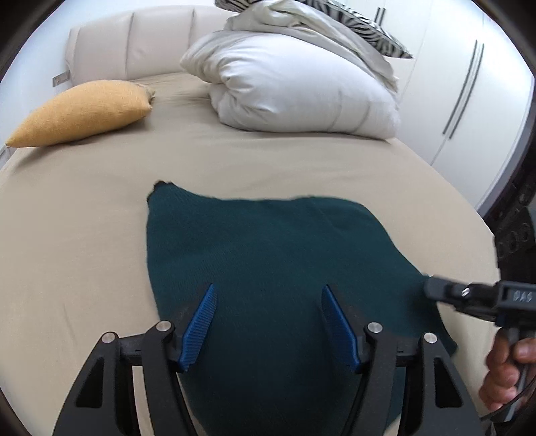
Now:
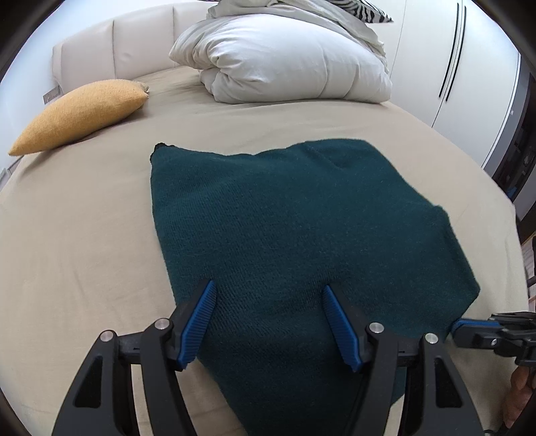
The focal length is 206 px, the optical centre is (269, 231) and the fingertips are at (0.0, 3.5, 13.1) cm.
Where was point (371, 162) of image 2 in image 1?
[368, 228]
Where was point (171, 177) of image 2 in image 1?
[167, 227]
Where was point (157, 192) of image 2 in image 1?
[152, 241]
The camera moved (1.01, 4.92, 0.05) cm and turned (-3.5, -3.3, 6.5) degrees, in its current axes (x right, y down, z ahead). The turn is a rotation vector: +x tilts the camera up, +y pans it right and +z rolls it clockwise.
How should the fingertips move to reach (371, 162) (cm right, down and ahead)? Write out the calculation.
In image 1: (368, 228)
Lens distortion: too large to triangulate
Depth: about 21.4 cm
Right of the camera: about 12.2 cm
Down from the camera: about -8.1 cm
From the fingertips = (right, down, depth) - fingertips = (12.2, -8.1, 21.4) - (0.0, 3.5, 13.1) = (12.2, -11.6, 8.3) cm
Between the fingers? no
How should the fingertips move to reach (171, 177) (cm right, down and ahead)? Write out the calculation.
In image 1: (167, 227)
Lens distortion: too large to triangulate
Depth: about 16.2 cm
Right of the camera: about -8.6 cm
Down from the camera: about -4.7 cm
From the fingertips = (right, down, depth) - fingertips = (-8.6, -4.7, 16.2) - (0.0, 3.5, 13.1) = (-8.6, -8.2, 3.1) cm
Between the fingers? no
